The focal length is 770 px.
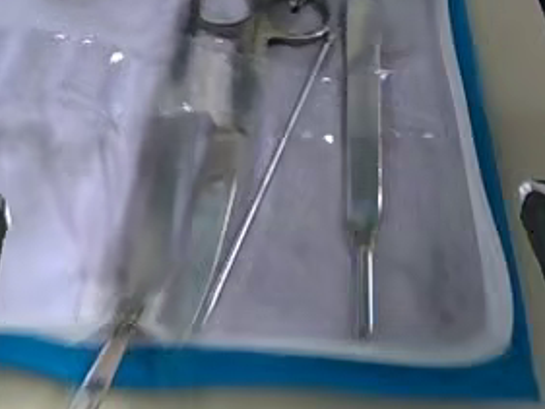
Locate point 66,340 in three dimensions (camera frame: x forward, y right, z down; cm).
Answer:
(16.8, -4.6, 3.0)

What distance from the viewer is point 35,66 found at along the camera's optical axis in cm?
21.9

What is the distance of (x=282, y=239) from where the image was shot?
7.40 inches

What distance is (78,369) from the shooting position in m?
0.167

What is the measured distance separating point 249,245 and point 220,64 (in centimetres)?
6.4

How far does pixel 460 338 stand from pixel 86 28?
14.3 cm

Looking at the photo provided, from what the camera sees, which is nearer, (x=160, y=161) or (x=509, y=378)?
(x=509, y=378)

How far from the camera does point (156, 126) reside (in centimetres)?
20.8

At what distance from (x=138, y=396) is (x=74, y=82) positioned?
0.097 meters

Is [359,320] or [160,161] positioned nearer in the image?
[359,320]

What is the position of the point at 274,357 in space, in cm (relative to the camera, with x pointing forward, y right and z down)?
(17.2, 0.0, 3.3)

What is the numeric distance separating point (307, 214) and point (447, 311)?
40 mm

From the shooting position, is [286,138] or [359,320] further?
[286,138]

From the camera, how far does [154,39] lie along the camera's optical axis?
0.756 feet

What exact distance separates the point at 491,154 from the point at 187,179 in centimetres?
8.3

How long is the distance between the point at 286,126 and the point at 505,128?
63 mm

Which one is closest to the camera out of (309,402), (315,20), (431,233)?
(309,402)

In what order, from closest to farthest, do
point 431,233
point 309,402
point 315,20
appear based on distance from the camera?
point 309,402 < point 431,233 < point 315,20

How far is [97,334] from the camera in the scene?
0.558 feet

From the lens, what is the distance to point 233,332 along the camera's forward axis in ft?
0.565

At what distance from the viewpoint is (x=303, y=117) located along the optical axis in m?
0.214

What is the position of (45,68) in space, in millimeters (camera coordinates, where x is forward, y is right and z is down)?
(219, -68, -40)

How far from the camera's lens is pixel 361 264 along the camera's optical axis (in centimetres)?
18.5
